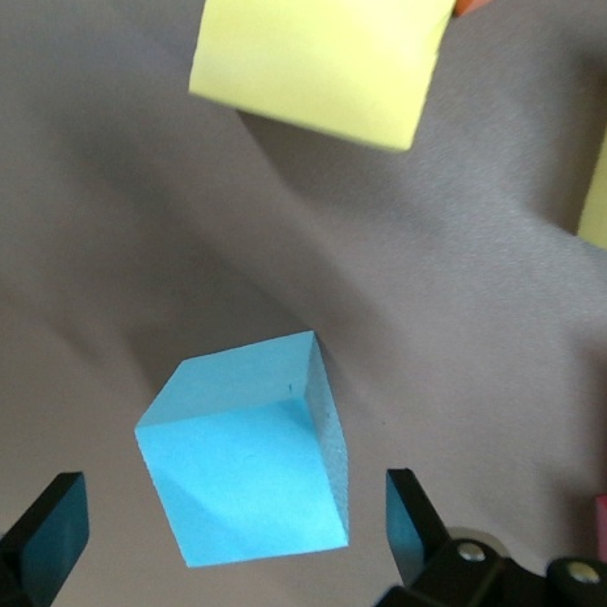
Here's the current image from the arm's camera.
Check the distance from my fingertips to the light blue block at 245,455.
0.008m.
